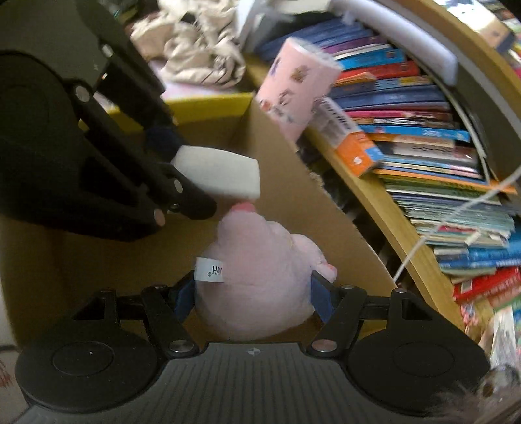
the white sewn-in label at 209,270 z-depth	10.3 cm
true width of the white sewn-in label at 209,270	1.0 cm
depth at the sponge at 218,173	13.8 cm
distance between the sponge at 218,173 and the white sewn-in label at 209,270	6.0 cm
